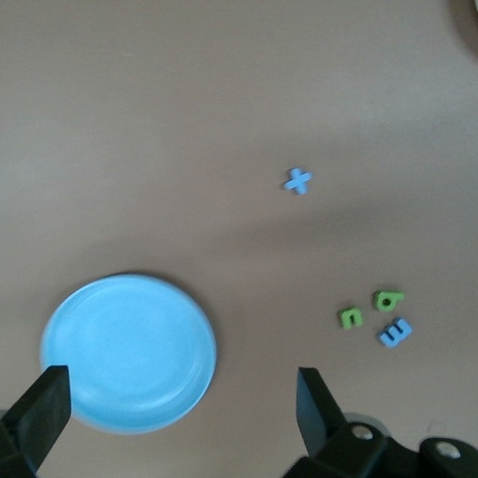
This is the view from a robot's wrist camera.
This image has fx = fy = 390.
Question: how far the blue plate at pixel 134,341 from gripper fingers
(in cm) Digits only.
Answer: 31.9

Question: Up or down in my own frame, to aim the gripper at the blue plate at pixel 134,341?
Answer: down

